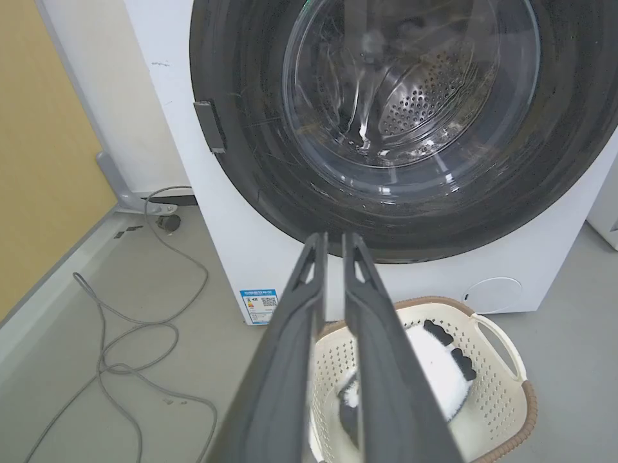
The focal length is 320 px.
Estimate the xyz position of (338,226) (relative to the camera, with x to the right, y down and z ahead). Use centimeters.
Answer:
(4.3, -0.8, 45.7)

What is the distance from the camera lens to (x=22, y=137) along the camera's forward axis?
769 mm

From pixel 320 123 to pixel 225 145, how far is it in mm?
133

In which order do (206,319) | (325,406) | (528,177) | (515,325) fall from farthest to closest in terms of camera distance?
(206,319), (515,325), (325,406), (528,177)

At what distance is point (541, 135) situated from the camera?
35.0 centimetres

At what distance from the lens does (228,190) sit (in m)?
0.466

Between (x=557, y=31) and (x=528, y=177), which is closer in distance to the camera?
(x=557, y=31)

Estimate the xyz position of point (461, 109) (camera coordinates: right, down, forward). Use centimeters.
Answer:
(21.3, -17.1, 41.4)

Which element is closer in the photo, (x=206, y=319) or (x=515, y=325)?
(x=515, y=325)

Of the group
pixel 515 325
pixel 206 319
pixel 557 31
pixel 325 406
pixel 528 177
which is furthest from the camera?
pixel 206 319

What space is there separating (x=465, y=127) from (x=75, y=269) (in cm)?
107.4

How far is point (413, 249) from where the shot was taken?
0.461 metres

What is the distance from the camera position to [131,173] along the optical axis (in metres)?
1.093

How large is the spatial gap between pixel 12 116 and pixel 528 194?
105.8 cm

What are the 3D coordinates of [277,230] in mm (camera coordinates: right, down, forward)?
(-51, -1, 509)

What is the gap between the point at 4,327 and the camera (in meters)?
0.756

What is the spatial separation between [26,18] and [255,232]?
2.647 ft

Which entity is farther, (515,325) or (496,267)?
(515,325)

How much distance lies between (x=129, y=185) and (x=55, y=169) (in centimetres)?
26.6

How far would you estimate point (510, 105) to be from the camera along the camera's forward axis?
1.233 ft

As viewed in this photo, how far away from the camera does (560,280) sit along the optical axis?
0.684 meters

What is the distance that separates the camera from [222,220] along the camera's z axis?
50.5cm

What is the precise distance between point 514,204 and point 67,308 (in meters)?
1.046
